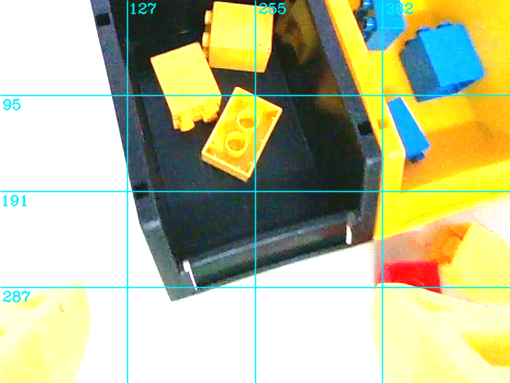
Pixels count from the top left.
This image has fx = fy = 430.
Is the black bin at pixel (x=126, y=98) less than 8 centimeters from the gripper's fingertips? no
